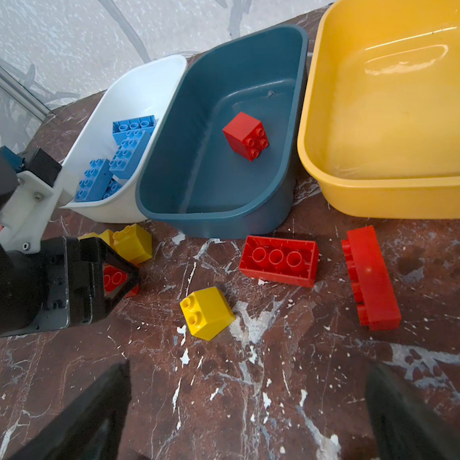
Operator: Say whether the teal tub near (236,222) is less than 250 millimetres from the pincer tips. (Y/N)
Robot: Y
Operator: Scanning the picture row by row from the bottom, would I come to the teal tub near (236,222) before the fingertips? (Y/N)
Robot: N
